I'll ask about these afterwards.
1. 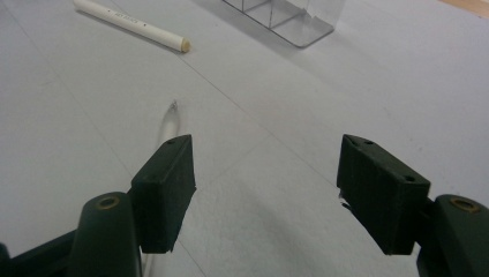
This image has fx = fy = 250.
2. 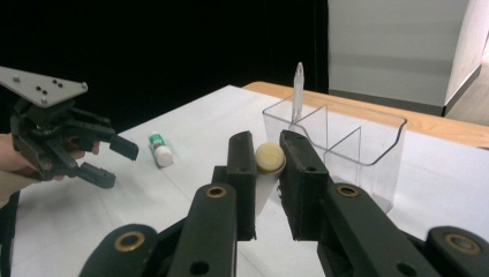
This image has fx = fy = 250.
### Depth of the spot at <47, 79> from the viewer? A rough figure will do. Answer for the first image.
The spot at <47, 79> sits about 0.21 m away.

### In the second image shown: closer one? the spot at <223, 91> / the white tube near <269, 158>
The white tube near <269, 158> is nearer the lens.

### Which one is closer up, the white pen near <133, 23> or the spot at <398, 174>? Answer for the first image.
Should be the spot at <398, 174>.

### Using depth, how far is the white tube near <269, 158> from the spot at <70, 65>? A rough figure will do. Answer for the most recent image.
~1.03 m

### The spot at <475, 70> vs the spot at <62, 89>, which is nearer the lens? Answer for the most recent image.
It looks like the spot at <62, 89> is nearer.

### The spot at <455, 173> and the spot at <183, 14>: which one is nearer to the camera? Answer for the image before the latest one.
Going with the spot at <455, 173>.

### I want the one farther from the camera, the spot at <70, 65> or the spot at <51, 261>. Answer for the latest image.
The spot at <70, 65> is more distant.

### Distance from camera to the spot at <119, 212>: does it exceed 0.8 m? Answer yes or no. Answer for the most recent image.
No.

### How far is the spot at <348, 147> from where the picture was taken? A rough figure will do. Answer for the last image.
0.25 m or so.

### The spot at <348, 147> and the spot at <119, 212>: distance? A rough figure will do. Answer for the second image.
0.30 m

